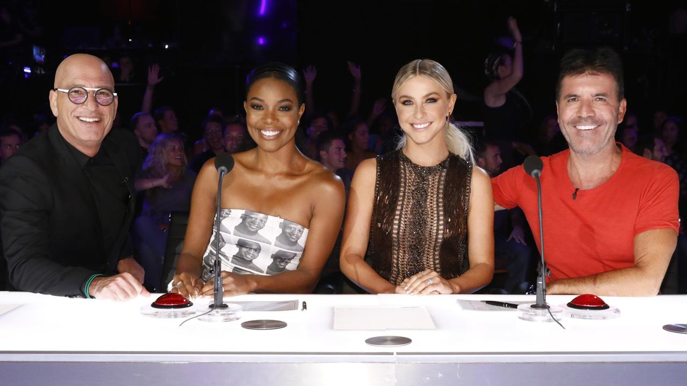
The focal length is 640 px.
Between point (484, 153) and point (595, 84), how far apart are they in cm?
216

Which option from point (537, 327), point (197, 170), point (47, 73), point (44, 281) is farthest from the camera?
point (47, 73)

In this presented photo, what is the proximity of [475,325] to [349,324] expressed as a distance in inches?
14.2

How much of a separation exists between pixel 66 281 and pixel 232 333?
2.48 ft

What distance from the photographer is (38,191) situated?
243 cm

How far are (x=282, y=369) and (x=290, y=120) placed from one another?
153cm

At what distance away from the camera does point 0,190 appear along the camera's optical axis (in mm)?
2377

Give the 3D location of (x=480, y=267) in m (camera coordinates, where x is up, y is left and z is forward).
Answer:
(-0.31, -0.57, 2.67)

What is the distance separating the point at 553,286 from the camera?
248 cm

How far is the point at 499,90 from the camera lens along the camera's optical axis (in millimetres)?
6215

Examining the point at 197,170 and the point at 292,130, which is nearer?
the point at 292,130

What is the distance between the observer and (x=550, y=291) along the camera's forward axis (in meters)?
2.46

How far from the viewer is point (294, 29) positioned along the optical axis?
24.0 feet

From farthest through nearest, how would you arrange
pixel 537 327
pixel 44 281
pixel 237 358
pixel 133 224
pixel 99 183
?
pixel 133 224 > pixel 99 183 > pixel 44 281 > pixel 537 327 > pixel 237 358

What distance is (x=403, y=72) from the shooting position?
279cm

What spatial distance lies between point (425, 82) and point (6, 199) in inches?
67.3

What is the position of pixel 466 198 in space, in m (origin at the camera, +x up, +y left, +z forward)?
(-0.02, -0.54, 2.79)

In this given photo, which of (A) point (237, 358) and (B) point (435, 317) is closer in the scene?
(A) point (237, 358)

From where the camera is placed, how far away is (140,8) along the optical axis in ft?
26.1

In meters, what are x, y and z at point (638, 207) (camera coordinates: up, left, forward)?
(-0.06, -1.22, 2.65)

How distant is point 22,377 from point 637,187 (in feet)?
7.70

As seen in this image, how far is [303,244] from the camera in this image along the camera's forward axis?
9.34ft

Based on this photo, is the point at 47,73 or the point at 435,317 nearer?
the point at 435,317
